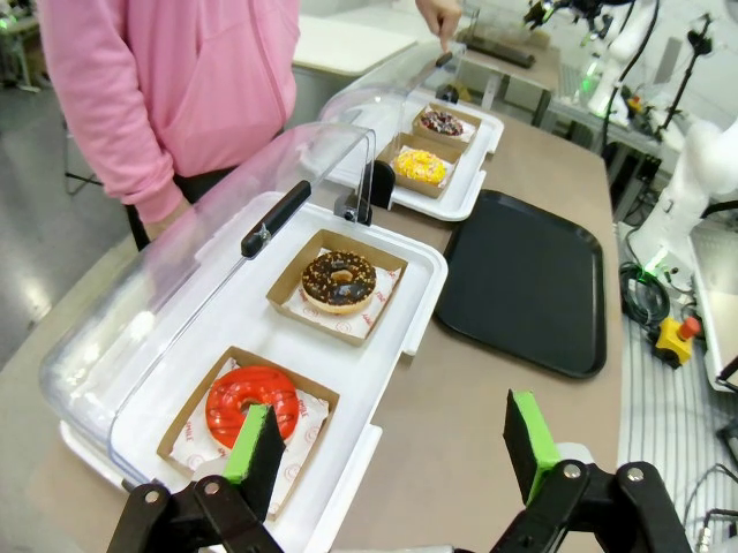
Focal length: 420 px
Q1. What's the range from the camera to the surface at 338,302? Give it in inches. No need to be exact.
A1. 19 inches.

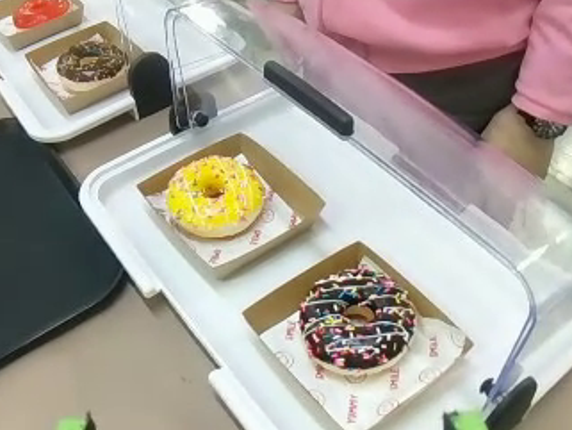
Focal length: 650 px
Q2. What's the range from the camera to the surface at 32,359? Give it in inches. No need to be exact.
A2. 21 inches.

